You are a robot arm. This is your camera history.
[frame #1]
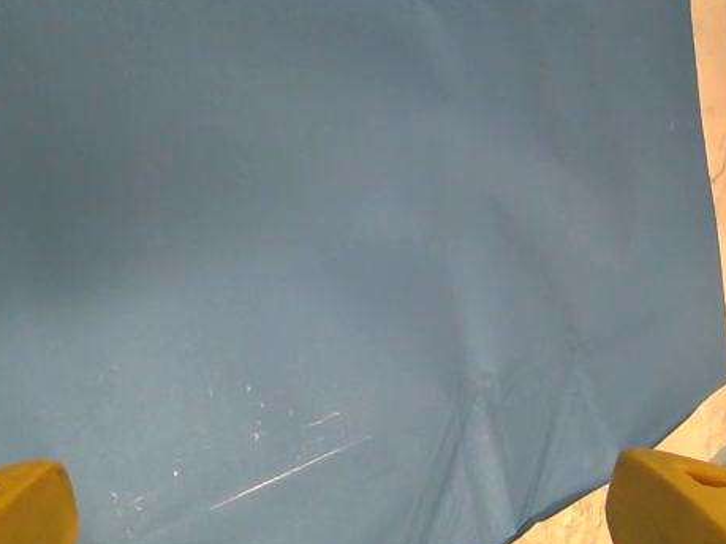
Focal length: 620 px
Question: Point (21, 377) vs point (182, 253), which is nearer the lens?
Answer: Point (21, 377).

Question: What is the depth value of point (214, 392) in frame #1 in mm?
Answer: Around 176 mm.

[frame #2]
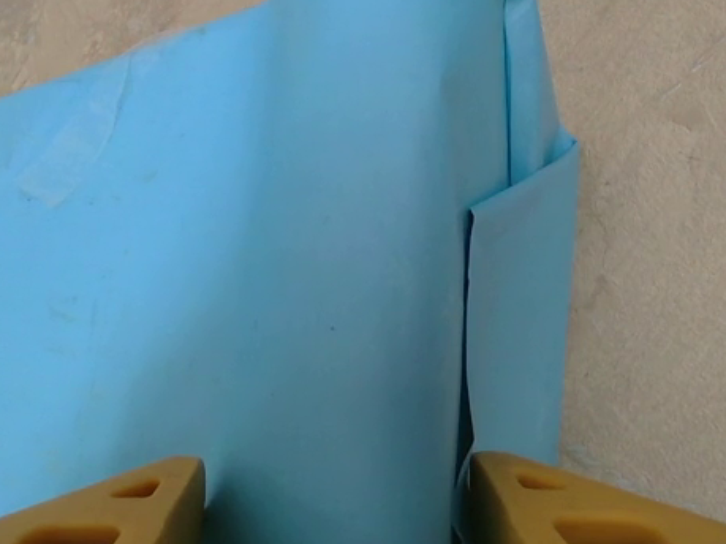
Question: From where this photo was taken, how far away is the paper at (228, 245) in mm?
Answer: Around 108 mm.

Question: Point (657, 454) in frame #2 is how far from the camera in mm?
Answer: Around 131 mm.

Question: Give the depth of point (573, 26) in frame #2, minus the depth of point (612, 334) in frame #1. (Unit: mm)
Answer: -128 mm.

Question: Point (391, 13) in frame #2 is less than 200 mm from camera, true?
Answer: Yes.

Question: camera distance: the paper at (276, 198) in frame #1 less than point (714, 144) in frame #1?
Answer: Yes.

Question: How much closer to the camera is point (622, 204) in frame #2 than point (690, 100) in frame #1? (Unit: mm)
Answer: 197 mm.

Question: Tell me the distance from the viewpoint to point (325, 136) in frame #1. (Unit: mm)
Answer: Around 199 mm.

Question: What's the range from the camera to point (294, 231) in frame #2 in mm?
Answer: Around 85 mm.

